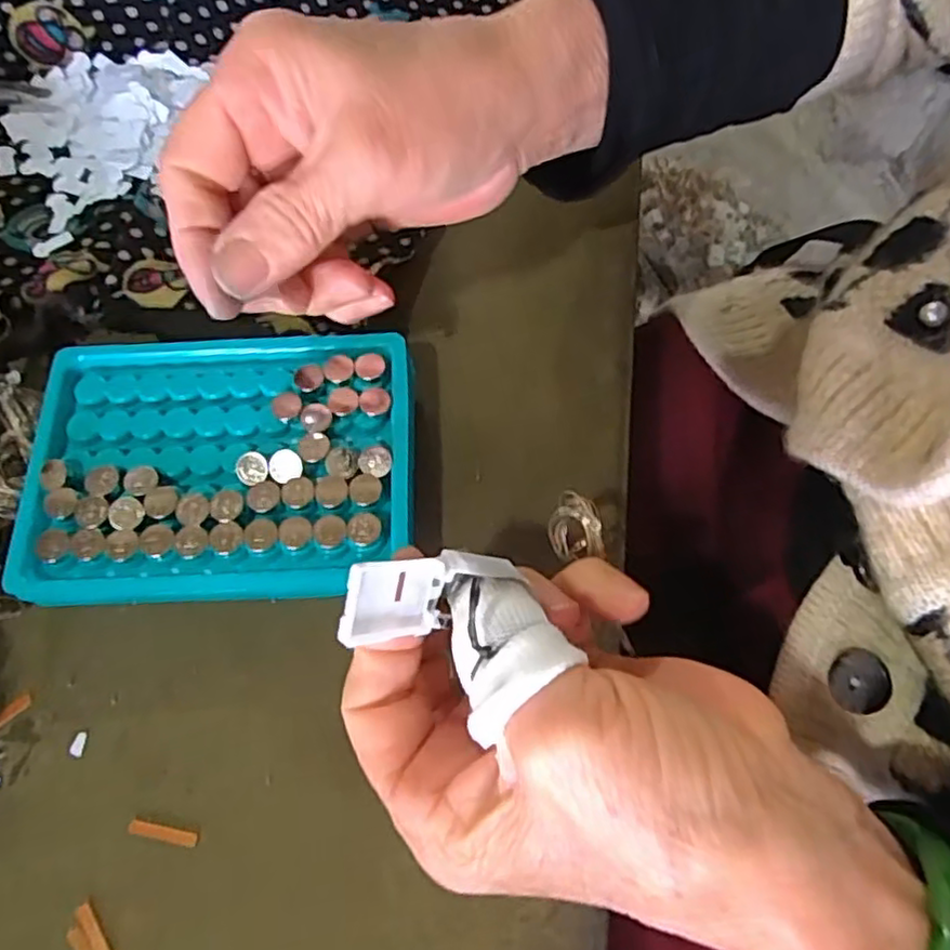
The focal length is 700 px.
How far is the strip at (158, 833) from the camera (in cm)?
22.0
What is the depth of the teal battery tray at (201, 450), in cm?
25.6
